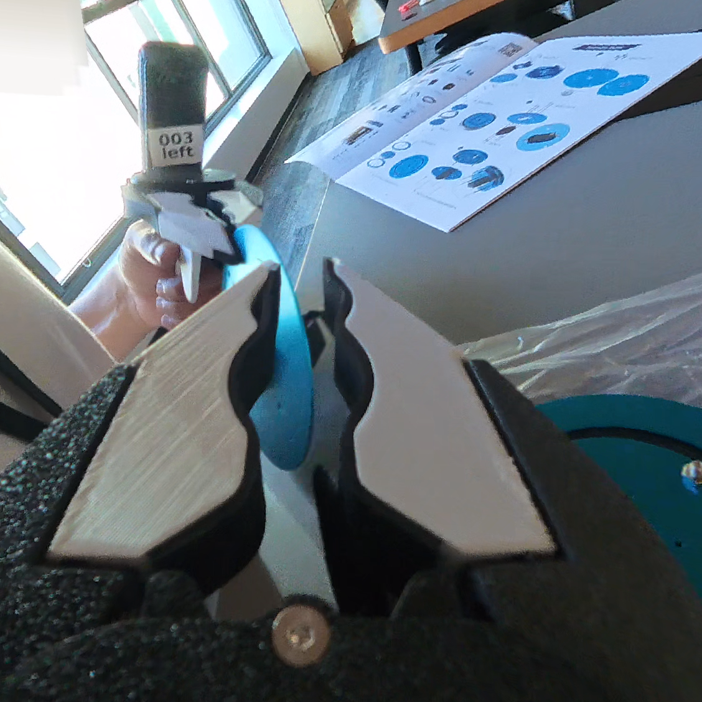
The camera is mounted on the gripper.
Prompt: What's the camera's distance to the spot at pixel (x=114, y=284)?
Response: The spot at pixel (x=114, y=284) sits 382mm from the camera.

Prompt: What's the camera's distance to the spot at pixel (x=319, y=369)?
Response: The spot at pixel (x=319, y=369) sits 326mm from the camera.

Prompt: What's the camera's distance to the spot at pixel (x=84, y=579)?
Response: The spot at pixel (x=84, y=579) sits 60mm from the camera.

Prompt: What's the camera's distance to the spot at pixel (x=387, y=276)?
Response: The spot at pixel (x=387, y=276) sits 371mm from the camera.

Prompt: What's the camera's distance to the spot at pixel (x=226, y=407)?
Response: The spot at pixel (x=226, y=407) sits 84mm from the camera.

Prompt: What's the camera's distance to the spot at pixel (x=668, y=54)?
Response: The spot at pixel (x=668, y=54) sits 427mm from the camera.

